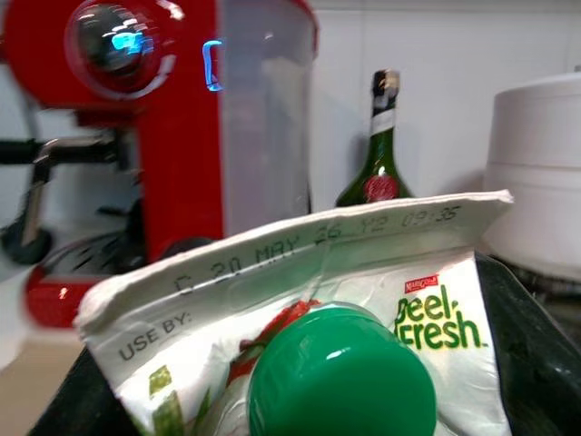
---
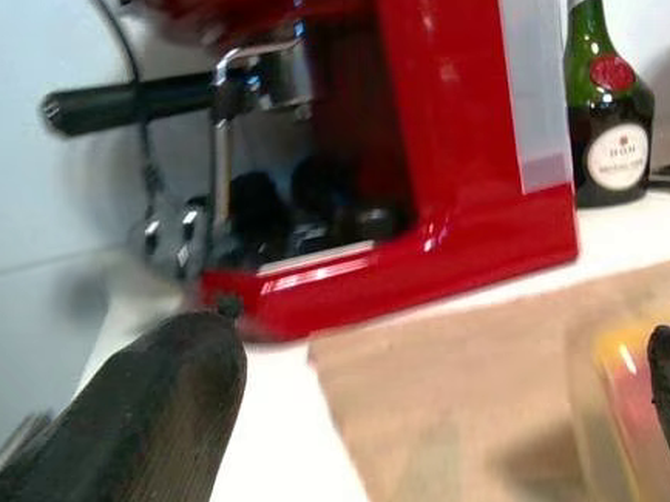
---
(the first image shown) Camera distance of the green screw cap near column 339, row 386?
0.056 metres
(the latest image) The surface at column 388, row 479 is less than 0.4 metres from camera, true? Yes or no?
Yes
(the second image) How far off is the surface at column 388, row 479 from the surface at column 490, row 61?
0.250 metres
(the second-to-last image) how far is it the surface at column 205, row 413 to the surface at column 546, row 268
0.351 metres
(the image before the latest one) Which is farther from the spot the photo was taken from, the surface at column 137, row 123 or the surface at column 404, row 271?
The surface at column 137, row 123
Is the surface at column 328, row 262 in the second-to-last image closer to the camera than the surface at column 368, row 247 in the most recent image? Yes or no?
Yes
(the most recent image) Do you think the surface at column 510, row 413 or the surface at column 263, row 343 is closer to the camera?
The surface at column 510, row 413
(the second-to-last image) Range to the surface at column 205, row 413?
0.060 metres
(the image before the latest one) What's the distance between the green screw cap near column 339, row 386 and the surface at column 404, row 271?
0.026 metres
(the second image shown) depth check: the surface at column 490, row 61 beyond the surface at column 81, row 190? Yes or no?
No
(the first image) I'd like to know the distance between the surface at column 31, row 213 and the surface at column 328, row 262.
0.342 metres
